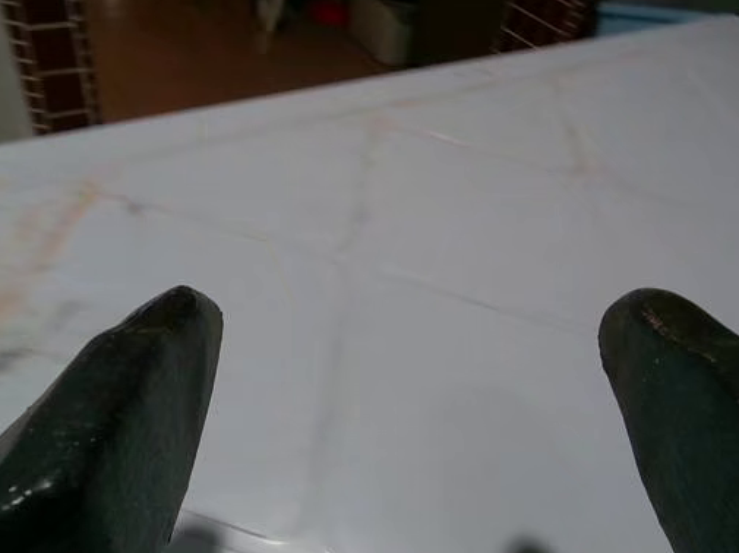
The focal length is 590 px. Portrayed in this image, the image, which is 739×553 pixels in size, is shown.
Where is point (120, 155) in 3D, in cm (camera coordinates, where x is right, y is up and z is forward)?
(-10.6, 5.1, 24.7)

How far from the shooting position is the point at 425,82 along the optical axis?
347 millimetres

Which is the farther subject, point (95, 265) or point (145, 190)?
point (145, 190)

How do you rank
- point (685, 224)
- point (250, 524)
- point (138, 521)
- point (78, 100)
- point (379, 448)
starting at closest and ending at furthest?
point (138, 521) → point (250, 524) → point (379, 448) → point (685, 224) → point (78, 100)

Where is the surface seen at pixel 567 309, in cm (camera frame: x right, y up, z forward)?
(7.6, -1.3, 22.7)

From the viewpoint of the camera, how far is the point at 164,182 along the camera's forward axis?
9.45 inches

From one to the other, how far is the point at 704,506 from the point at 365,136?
0.800ft

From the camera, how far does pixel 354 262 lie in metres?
0.23

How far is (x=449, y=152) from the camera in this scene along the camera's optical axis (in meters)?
0.29

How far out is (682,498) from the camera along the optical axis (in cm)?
7.8

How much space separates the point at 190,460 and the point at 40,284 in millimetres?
135

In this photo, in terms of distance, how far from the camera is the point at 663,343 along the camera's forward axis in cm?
8.3

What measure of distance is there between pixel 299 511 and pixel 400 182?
0.16m

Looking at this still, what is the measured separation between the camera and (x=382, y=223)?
0.25m

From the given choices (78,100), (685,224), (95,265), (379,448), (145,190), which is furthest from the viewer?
(78,100)

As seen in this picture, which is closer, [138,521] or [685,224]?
[138,521]

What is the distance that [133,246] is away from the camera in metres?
0.21

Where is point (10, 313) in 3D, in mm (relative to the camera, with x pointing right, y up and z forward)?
(-113, -12, 181)

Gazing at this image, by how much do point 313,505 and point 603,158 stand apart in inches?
9.88

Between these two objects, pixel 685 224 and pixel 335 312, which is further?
pixel 685 224

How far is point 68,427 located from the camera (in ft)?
0.20

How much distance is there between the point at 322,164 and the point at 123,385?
212 mm

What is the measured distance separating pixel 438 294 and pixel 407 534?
0.303ft
